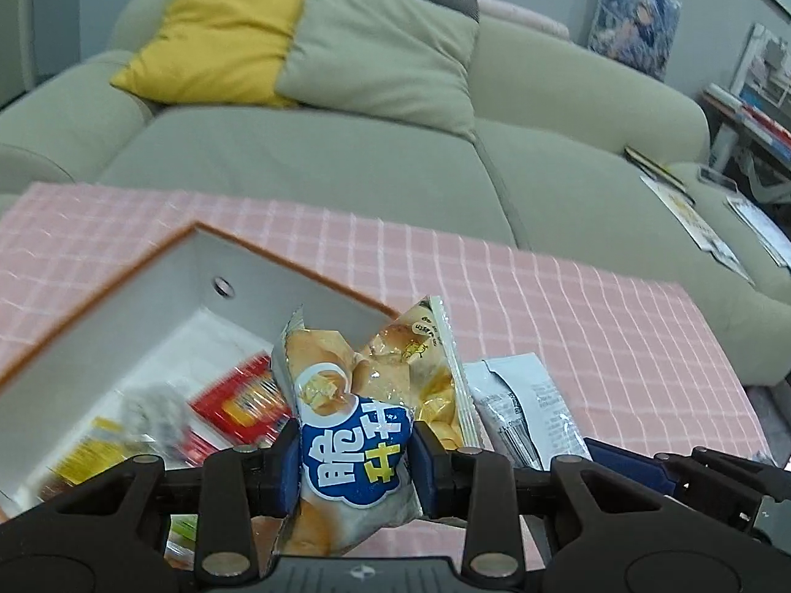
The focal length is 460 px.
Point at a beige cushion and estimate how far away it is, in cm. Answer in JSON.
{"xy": [351, 163], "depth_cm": 74.1}
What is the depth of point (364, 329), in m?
0.373
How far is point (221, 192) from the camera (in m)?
0.640
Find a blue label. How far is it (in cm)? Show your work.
Position in the image: (351, 462)
Edges: (341, 500), (362, 398)
Apparent span = sqrt((362 - 341)^2 + (500 - 398)^2) = 104 px
Real span: about 3.0 cm
Distance from the camera = focal length * real span / apparent span = 460 * 3.0 / 104 = 13.3 cm
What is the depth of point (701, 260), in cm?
78.0
